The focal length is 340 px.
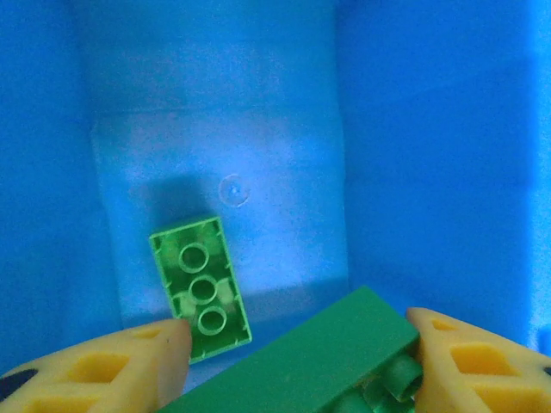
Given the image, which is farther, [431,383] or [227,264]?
[227,264]

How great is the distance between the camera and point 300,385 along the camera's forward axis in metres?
0.07

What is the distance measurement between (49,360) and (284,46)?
0.17m

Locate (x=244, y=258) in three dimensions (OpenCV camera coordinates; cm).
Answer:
(-1.9, 2.7, 18.0)

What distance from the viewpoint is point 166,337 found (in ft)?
0.26

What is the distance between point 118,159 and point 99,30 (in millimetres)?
58

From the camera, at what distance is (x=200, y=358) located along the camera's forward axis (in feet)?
0.51

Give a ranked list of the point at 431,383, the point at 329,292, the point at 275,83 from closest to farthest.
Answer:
1. the point at 431,383
2. the point at 275,83
3. the point at 329,292

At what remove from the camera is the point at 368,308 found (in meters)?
0.08

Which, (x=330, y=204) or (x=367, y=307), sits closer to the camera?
(x=367, y=307)

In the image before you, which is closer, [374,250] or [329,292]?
[374,250]

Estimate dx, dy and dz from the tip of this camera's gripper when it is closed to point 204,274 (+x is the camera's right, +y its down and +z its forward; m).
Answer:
(-0.035, -0.005, 0.059)

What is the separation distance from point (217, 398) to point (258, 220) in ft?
0.39

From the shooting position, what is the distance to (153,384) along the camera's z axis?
0.230 ft

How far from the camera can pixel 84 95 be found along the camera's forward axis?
15.0cm

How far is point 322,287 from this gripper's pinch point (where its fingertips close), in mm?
105

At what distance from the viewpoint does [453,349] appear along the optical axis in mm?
69

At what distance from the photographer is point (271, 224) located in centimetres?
18.3

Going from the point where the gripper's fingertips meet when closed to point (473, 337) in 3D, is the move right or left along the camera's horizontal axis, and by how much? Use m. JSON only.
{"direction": "right", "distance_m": 0.041}

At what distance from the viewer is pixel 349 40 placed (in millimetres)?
171

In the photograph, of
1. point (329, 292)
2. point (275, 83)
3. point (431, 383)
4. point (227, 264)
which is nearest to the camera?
point (431, 383)

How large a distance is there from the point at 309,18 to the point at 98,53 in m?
0.10

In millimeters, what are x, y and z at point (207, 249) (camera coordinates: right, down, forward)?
(-33, 19, 153)

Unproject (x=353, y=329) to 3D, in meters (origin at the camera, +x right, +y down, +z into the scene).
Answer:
(0.017, 0.028, 0.077)

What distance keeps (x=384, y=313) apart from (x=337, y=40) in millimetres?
153

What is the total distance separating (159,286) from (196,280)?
0.03 metres

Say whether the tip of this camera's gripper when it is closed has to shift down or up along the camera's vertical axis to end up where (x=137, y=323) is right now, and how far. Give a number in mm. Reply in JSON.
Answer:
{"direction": "down", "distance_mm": 23}
